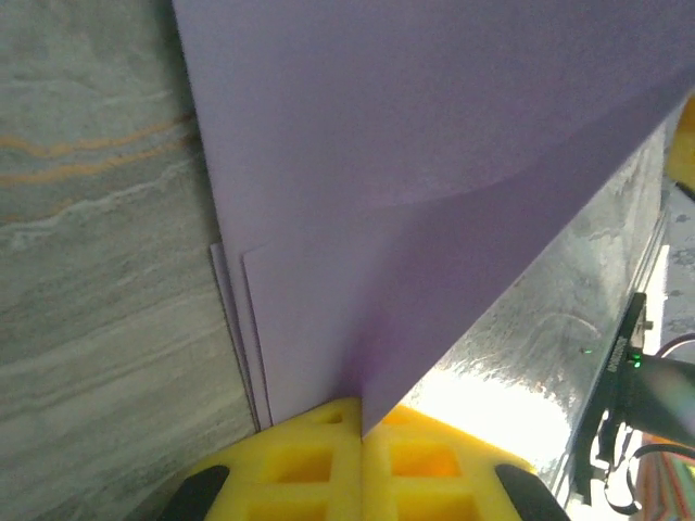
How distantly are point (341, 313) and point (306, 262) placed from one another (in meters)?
0.013

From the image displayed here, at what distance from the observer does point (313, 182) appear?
2.83 inches

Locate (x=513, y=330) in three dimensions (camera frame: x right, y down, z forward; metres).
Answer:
(0.065, 0.028, 0.172)

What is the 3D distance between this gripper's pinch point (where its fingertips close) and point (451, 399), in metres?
0.055

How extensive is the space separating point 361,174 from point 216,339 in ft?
0.126

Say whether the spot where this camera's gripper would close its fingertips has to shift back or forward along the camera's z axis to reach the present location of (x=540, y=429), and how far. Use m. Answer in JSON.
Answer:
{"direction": "forward", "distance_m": 0.125}

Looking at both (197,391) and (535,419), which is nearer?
(197,391)

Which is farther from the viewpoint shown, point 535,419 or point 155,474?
point 535,419

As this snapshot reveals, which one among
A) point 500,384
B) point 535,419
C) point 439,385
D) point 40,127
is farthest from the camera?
point 535,419

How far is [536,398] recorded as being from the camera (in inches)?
8.15

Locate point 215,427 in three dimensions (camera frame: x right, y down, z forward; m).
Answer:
(-0.023, 0.028, 0.072)

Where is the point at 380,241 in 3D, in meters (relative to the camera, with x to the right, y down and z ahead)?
(0.005, -0.004, 0.084)

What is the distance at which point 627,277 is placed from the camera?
1.186 ft

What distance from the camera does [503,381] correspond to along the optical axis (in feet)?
0.559

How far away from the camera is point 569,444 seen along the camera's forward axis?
27.2cm

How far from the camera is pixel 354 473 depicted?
0.061 metres

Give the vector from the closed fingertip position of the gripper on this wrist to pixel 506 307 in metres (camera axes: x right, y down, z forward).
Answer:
(0.058, -0.017, 0.071)

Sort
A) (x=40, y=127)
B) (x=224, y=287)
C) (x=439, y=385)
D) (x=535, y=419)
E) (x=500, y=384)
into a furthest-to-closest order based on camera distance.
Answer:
(x=535, y=419) > (x=500, y=384) > (x=439, y=385) > (x=224, y=287) > (x=40, y=127)

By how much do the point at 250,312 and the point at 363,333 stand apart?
0.024m

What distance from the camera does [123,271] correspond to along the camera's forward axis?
58 millimetres

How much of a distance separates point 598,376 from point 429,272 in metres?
0.304

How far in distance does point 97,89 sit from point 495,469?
0.075 m

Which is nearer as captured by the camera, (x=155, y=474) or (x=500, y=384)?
(x=155, y=474)

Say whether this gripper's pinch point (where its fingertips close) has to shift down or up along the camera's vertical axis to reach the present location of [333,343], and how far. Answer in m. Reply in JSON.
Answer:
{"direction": "up", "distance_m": 0.019}

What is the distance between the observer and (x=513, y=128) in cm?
9.2

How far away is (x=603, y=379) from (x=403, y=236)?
31.4cm

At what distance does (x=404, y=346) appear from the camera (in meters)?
0.085
